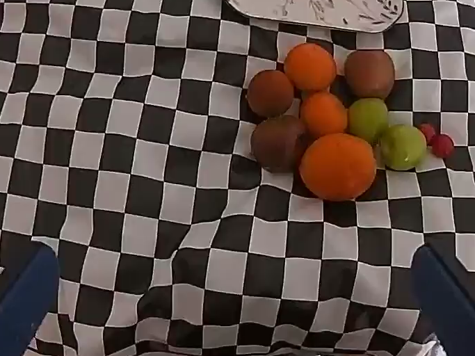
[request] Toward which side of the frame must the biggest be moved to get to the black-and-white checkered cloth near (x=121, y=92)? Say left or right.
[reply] left
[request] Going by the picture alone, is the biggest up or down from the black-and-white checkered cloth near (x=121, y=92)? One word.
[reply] down
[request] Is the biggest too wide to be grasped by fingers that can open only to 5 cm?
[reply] yep
